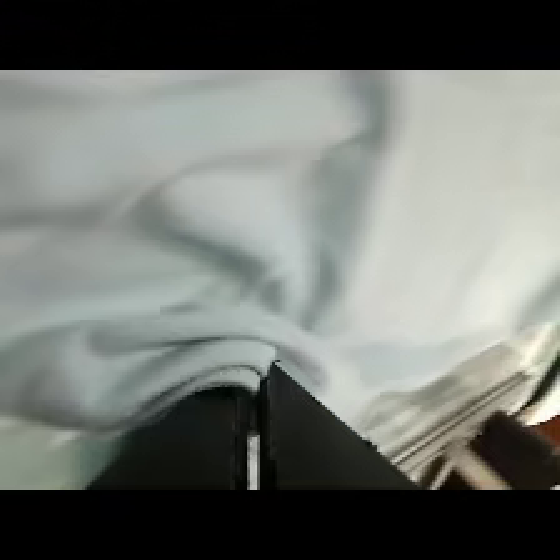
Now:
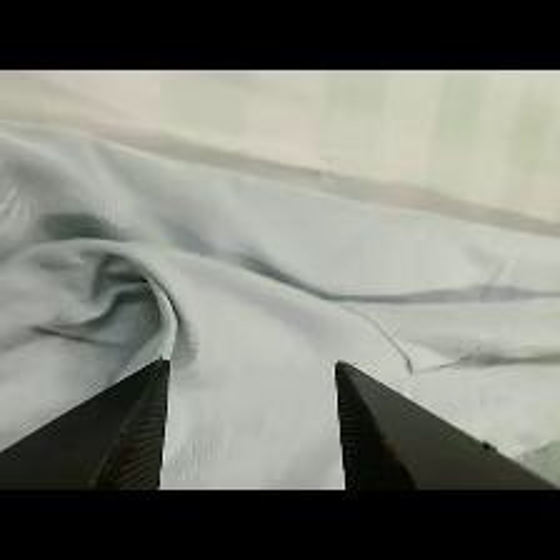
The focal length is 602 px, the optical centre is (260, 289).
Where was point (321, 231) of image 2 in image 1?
out of view
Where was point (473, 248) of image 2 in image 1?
out of view
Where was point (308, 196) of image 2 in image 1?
out of view
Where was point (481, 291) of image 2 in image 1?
out of view
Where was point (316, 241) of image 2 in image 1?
out of view
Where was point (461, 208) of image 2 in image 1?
out of view
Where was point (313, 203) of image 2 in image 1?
out of view
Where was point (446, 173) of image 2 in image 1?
out of view
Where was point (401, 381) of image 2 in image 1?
out of view
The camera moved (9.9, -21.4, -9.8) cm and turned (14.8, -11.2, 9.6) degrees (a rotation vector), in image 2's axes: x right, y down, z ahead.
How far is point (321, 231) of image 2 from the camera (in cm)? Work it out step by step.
Same point in image 1: out of view, so can't triangulate
Estimated depth: about 27.5 cm
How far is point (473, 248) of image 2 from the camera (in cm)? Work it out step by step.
Same point in image 1: out of view, so can't triangulate
Estimated depth: about 35.7 cm
